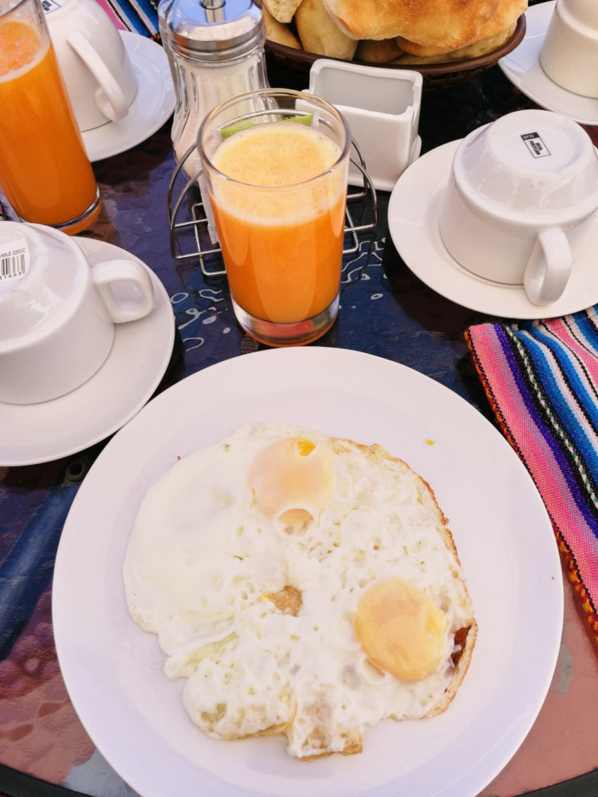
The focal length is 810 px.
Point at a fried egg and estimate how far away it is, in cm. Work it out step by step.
Location: (300, 588)
Opposite edges: (145, 495), (458, 684)
Size in the image = √((458 - 145)² + (684 - 495)²) = 366 px
Actual size ≈ 14.5 cm
Distance from the camera = focal length × actual size / size in the image = 810 × 14.5 / 366 = 32.1 cm
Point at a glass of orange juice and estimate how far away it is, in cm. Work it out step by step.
Location: (279, 208)
Opposite edges: (267, 88), (291, 344)
Size in the image = √((291 - 267)² + (344 - 88)²) = 257 px
Actual size ≈ 11.5 cm
Distance from the camera = focal length × actual size / size in the image = 810 × 11.5 / 257 = 36.2 cm
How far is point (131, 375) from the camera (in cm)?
37.5
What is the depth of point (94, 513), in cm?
33.6
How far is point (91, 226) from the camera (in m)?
0.438
